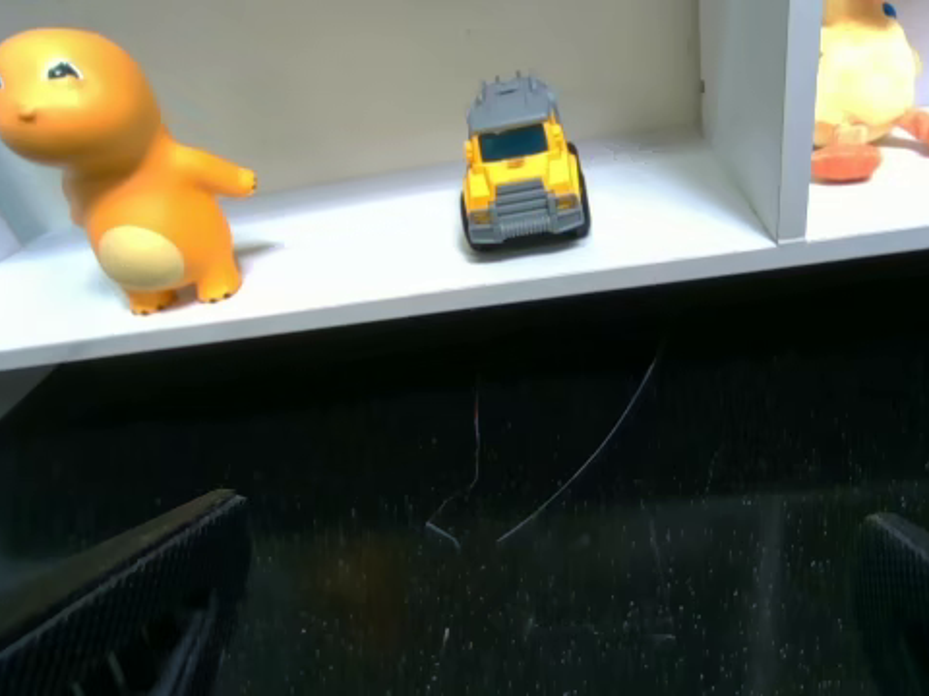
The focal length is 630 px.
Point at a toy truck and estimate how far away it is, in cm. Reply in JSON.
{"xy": [525, 194], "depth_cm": 29.1}
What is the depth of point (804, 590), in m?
0.24
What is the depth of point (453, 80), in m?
0.43
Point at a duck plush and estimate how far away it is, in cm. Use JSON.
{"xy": [869, 58], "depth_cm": 32.2}
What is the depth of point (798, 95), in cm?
25.5
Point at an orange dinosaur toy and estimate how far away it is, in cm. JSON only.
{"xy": [74, 105], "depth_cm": 27.0}
